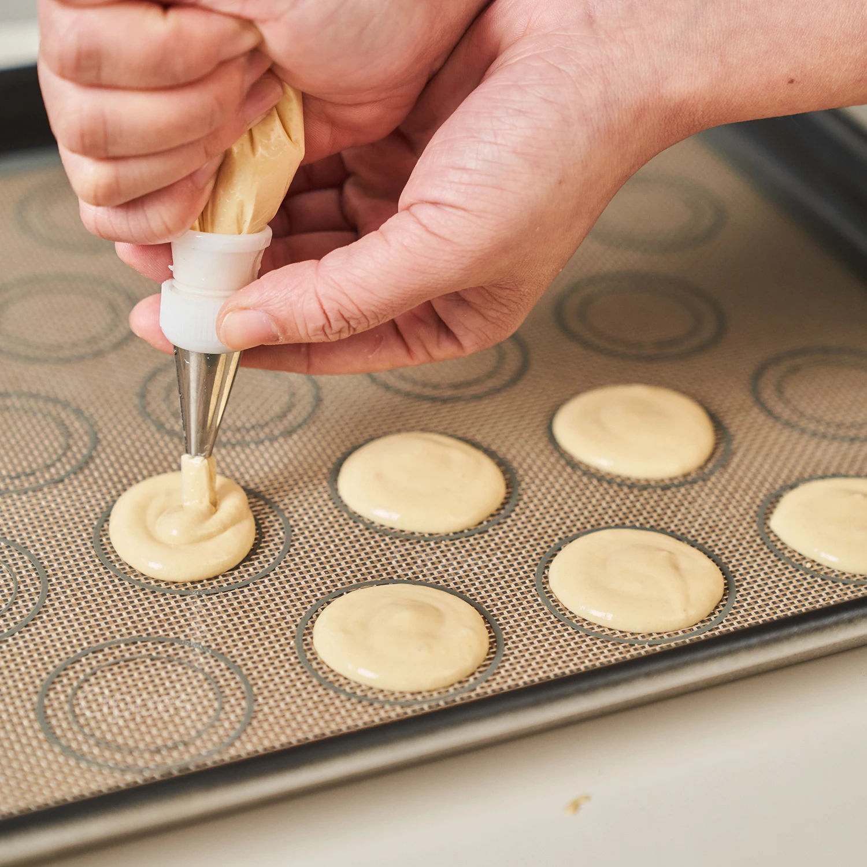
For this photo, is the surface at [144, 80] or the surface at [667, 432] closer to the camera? surface at [144, 80]
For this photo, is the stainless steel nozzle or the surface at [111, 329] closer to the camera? stainless steel nozzle
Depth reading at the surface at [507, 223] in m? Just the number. 0.377
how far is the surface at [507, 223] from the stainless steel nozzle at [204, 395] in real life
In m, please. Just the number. 0.083
